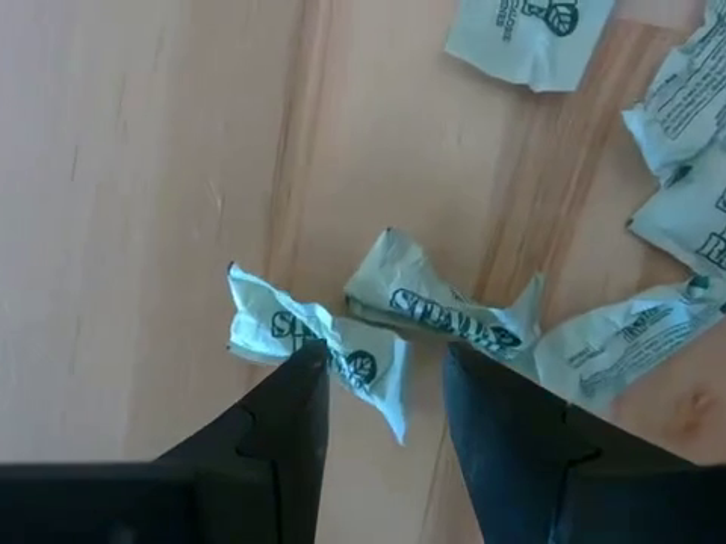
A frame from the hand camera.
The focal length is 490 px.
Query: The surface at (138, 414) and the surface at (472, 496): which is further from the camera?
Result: the surface at (138, 414)
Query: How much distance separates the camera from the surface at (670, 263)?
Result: That's 13.1 centimeters.
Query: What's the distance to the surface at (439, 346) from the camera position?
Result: The surface at (439, 346) sits about 13.1 centimeters away.
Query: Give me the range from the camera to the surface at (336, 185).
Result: 12.6 centimeters.
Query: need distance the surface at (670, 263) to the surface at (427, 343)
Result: It's about 6.7 centimeters.
